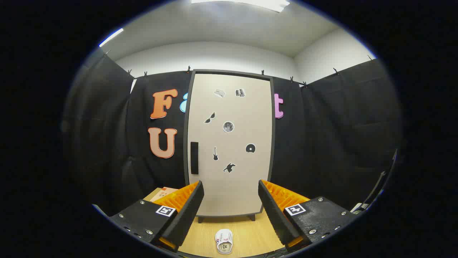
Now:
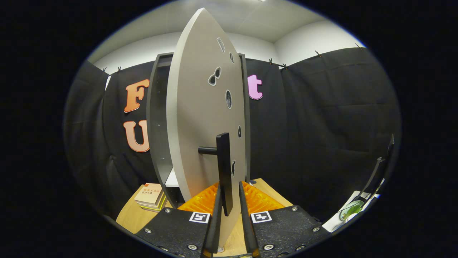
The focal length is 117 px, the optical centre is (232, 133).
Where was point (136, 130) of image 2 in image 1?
[160, 137]
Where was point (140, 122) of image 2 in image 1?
[166, 130]
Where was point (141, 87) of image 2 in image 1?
[169, 96]
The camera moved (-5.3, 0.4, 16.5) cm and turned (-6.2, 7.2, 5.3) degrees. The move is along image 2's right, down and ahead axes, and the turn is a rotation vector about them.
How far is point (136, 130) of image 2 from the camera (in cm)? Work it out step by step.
Match in image 1: (160, 137)
Lens distortion: too large to triangulate
Estimated depth ≈ 67.0 cm
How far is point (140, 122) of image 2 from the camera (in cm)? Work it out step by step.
Match in image 1: (166, 130)
Lens distortion: too large to triangulate
Estimated depth ≈ 67.4 cm
